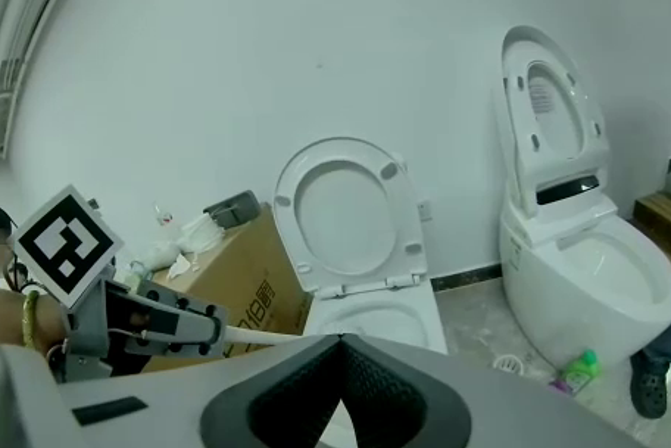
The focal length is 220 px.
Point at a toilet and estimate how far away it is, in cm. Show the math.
Pixel: (348, 221)
Edge pixels: (293, 265), (422, 239)
Apparent size = √((422 − 293)² + (265 − 239)²) = 132 px
Physical size ≈ 34.7 cm
Distance = focal length × physical size / apparent size = 220 × 34.7 / 132 = 57.8 cm
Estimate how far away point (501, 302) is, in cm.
81.9
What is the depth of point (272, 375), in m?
0.069
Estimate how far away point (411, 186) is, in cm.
48.1
